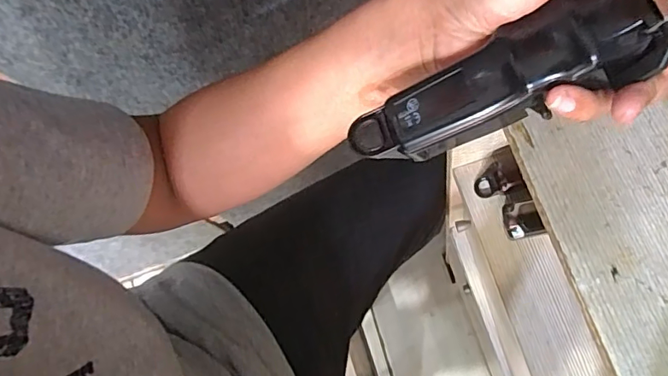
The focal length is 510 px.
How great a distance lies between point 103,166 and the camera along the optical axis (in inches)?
13.66

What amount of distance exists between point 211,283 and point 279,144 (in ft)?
0.91

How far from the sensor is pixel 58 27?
0.52 meters

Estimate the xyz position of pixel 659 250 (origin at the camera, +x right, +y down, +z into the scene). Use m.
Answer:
(0.158, 0.031, 0.228)

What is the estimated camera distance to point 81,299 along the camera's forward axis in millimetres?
342

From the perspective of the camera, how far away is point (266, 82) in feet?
1.11

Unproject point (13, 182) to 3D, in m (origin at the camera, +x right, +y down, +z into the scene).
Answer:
(-0.168, -0.004, 0.300)

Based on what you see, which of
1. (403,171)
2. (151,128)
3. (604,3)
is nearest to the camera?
(604,3)

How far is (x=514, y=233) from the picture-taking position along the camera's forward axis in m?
0.48

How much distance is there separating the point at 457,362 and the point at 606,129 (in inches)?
36.51

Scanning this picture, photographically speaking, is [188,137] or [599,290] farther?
[188,137]

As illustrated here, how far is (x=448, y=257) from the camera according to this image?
1.12 m

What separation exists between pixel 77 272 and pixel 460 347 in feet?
2.96

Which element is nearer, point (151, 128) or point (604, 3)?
point (604, 3)

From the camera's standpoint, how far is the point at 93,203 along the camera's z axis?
34.6 centimetres

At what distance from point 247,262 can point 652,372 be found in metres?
0.47

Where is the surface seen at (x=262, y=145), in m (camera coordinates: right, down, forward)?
(-0.047, -0.029, 0.354)

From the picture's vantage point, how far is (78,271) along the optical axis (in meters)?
0.34

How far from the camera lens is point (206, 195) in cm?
39.5

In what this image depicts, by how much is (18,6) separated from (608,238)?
512 mm

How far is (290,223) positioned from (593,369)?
1.200ft

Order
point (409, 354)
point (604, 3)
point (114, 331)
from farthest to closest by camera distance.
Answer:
point (409, 354), point (114, 331), point (604, 3)

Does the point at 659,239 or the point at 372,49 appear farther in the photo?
the point at 372,49
